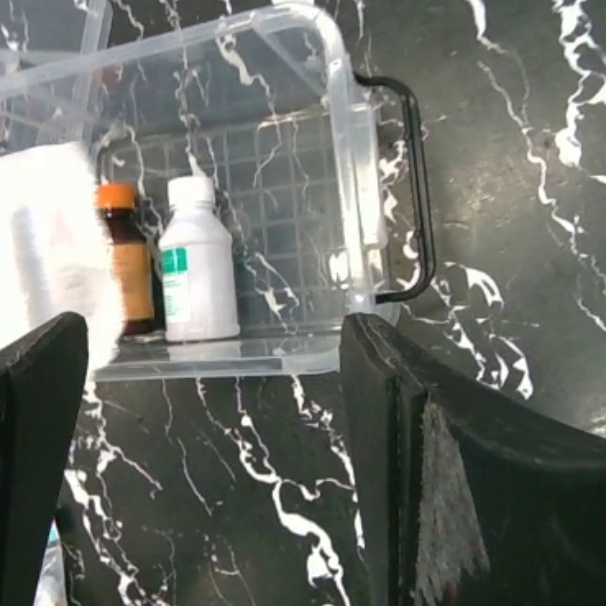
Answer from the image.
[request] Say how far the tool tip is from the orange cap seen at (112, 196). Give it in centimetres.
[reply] around 28.7 centimetres
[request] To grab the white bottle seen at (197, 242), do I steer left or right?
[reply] left
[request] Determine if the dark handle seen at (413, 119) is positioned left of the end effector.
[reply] no
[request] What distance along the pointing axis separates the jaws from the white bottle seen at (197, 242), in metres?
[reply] around 0.170 metres
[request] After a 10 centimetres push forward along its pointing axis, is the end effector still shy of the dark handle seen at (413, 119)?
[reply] yes
